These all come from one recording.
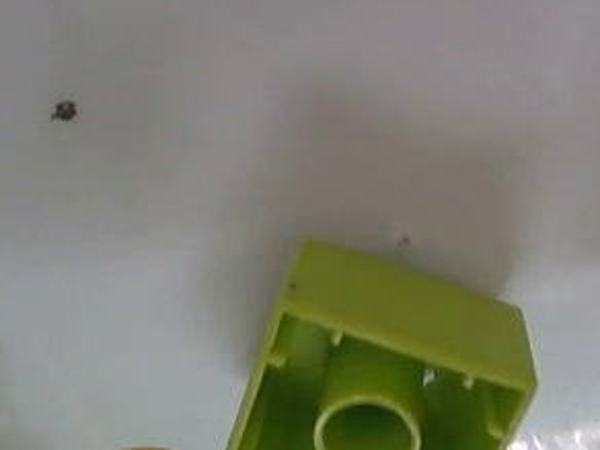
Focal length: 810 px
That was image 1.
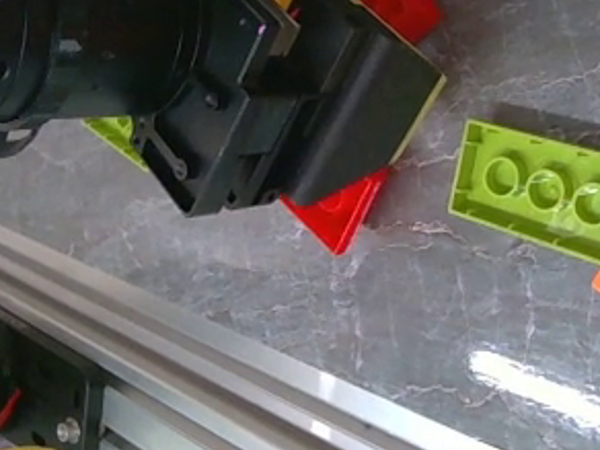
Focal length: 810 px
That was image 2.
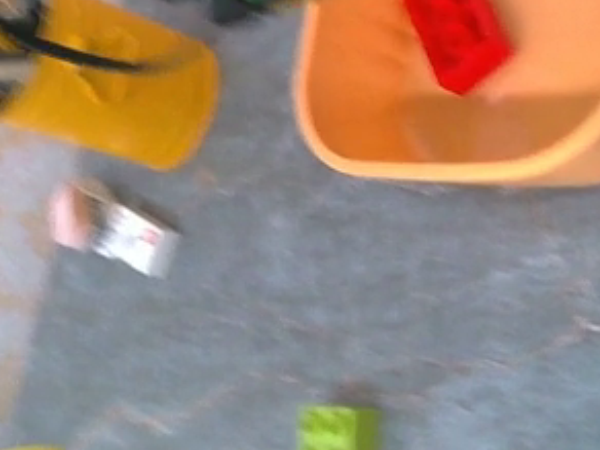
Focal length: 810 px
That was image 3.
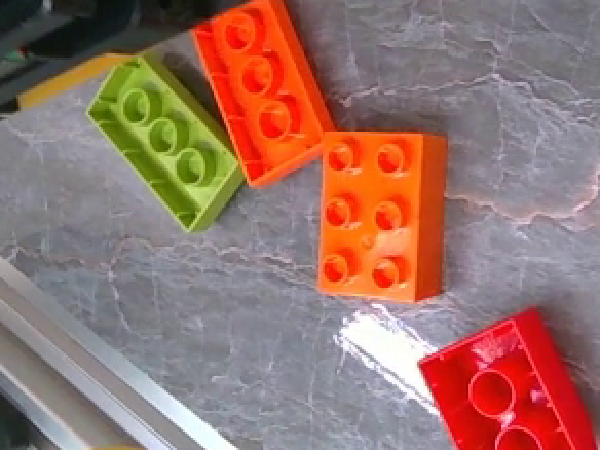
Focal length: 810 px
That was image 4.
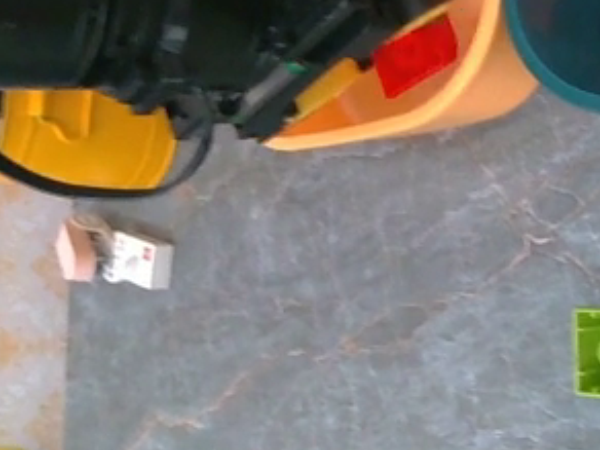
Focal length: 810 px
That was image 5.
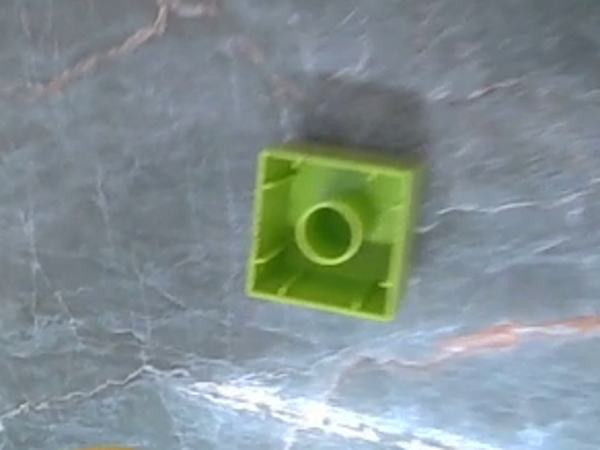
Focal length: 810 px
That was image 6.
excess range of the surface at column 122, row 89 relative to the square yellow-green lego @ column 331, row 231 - 1.0 inches.
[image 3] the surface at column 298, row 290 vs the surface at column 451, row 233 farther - The surface at column 298, row 290.
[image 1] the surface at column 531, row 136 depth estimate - 4.0 inches.
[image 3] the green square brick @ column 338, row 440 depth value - 14.2 inches.
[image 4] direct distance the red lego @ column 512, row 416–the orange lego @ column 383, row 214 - 2.6 inches.
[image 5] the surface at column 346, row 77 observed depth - 12.7 inches.
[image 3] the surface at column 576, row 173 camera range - 11.0 inches.
